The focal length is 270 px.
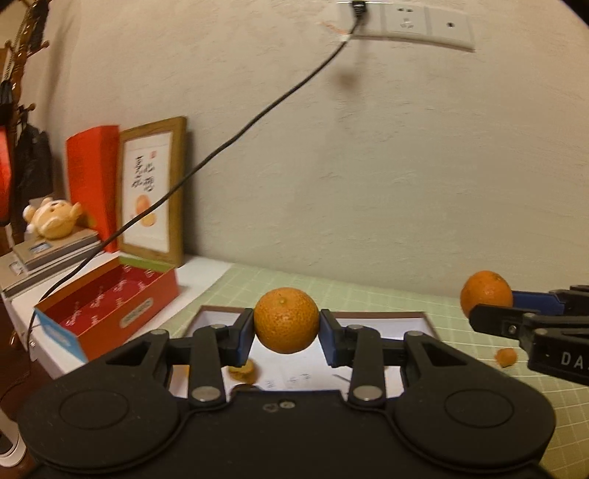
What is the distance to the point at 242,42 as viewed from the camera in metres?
0.457

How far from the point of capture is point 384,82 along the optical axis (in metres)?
0.408

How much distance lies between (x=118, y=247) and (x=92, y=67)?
681 mm

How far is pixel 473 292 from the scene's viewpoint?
158 millimetres

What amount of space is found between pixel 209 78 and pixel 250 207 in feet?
1.043

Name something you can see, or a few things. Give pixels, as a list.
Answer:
- wall socket [404,21]
- black cable [235,136]
- red carton [107,306]

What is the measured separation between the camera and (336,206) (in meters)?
0.524

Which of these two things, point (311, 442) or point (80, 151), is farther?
point (80, 151)

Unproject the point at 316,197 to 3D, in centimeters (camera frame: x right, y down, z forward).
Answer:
(5.1, -10.3, 53.2)

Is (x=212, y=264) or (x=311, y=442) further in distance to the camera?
(x=212, y=264)

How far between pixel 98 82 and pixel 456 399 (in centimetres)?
108.1

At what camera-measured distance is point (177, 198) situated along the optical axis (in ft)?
1.864

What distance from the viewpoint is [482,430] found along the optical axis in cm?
3.9

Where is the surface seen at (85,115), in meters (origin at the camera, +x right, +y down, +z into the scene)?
(-0.734, -0.484, 0.689)

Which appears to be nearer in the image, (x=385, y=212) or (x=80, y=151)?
(x=385, y=212)

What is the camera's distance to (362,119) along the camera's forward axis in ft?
1.473

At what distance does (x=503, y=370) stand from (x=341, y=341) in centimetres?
36.5

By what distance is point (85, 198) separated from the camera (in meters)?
0.645
